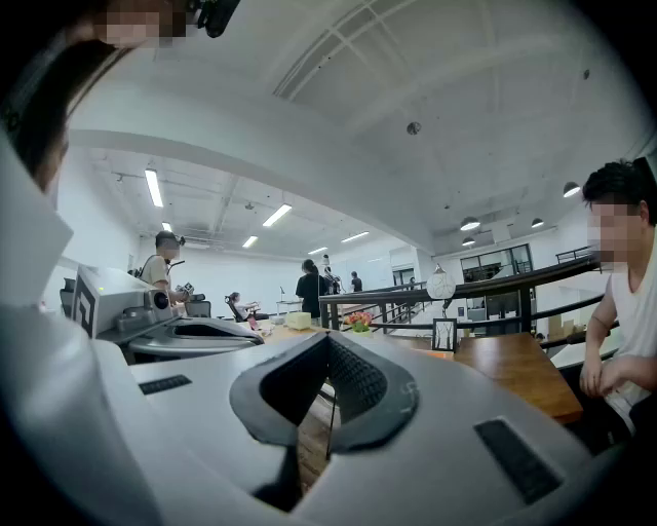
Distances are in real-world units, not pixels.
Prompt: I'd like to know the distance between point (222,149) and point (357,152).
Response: 220.2 centimetres

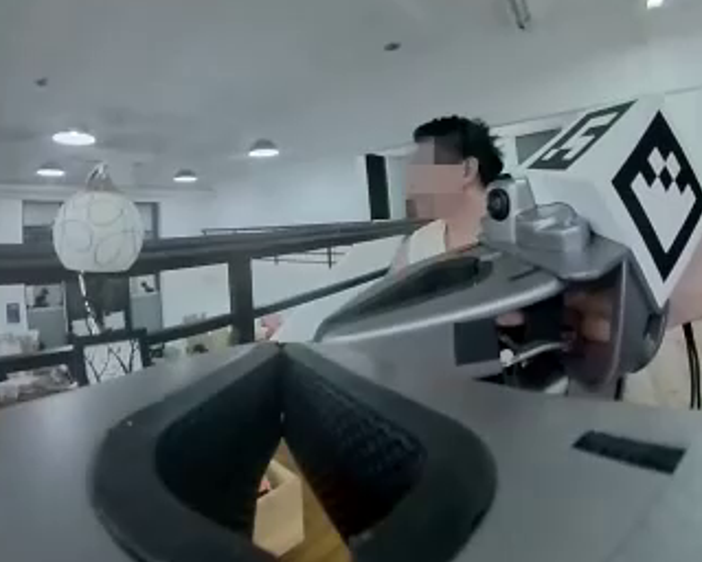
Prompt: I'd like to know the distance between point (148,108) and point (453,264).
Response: 528.7 centimetres

